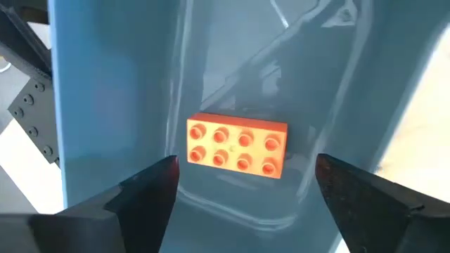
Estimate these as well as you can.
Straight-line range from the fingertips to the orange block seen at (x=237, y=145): 27 millimetres.
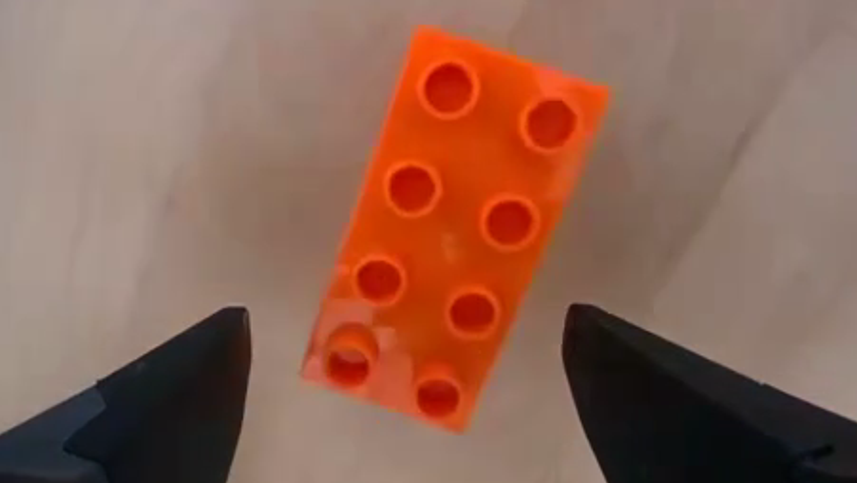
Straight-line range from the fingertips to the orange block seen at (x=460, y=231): 25 millimetres.
